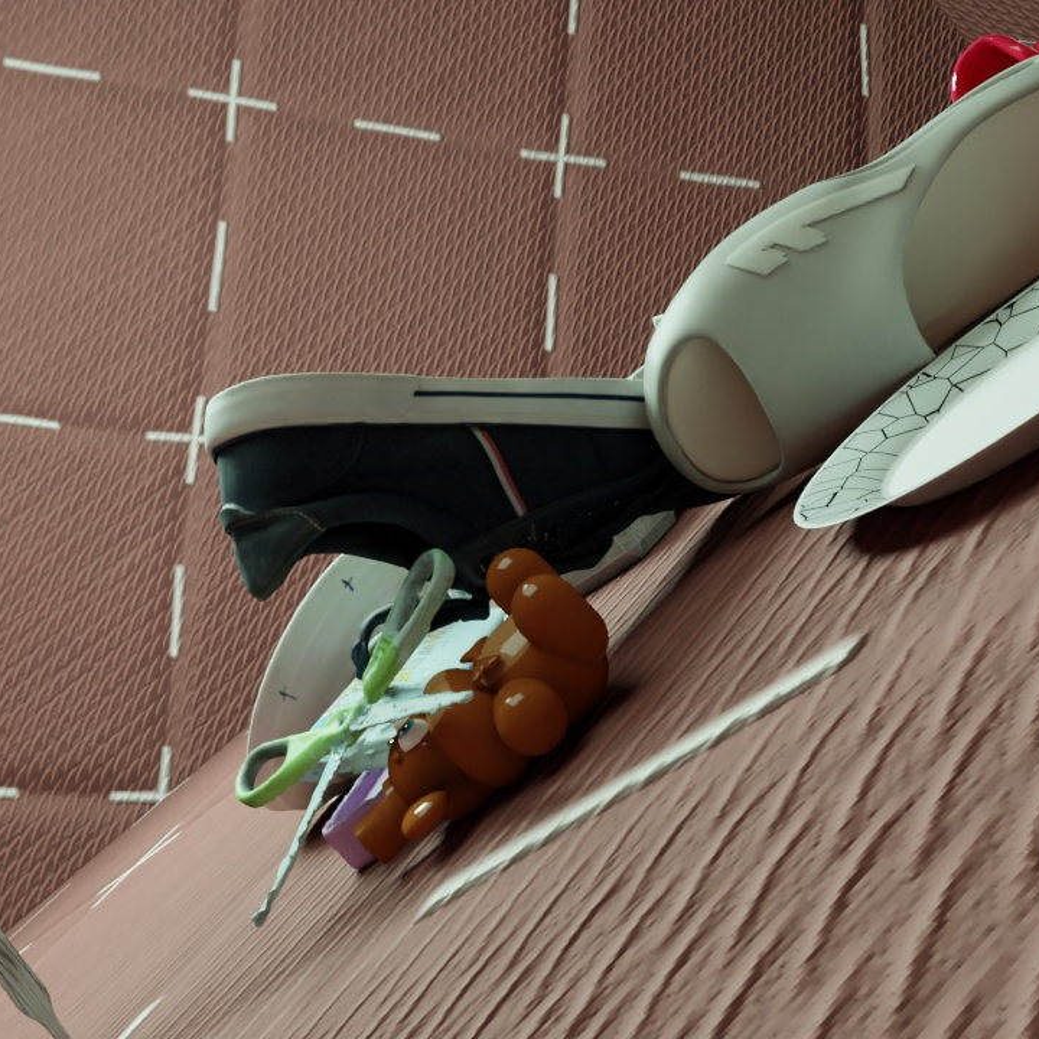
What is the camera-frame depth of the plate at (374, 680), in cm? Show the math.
Edge pixels: (454, 571), (248, 807)
Physical span across the line of sight ≈ 18.7 cm
Apparent span = √((454 - 248)² + (807 - 571)²) = 313 px
Focal length ≈ 1320 px
Depth = focal length · physical span / apparent span = 1320 · 18.7 / 313 = 78.9 cm
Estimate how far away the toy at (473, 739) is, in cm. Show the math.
Edge pixels: (546, 562), (377, 862)
Physical span across the line of sight ≈ 13.5 cm
Apparent span = √((546 - 377)² + (862 - 562)²) = 344 px
Depth = focal length · physical span / apparent span = 1320 · 13.5 / 344 = 51.8 cm
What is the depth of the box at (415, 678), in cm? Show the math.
Edge pixels: (492, 607), (351, 868)
Physical span across the line of sight ≈ 14.9 cm
Apparent span = √((492 - 351)² + (868 - 607)²) = 297 px
Depth = focal length · physical span / apparent span = 1320 · 14.9 / 297 = 66.2 cm
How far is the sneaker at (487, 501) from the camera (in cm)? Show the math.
Edge pixels: (219, 491), (722, 498)
Physical span across the line of sight ≈ 24.1 cm
Apparent span = √((722 - 219)² + (498 - 491)²) = 503 px
Depth = focal length · physical span / apparent span = 1320 · 24.1 / 503 = 63.2 cm
